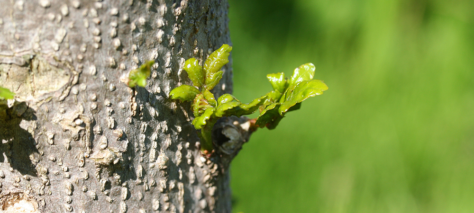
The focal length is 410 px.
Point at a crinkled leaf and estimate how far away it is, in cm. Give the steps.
Pixel: (239, 107)
Endpoints: (215, 112), (266, 99)
Size in pixels = sqrt((266 - 215)^2 + (112 - 99)^2) = 53 px
Physical size: about 2.1 cm
Distance = focal length * physical size / size in pixels = 410 * 2.1 / 53 = 16.2 cm
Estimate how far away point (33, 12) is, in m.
0.15
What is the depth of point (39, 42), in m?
0.15
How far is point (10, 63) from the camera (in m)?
0.15
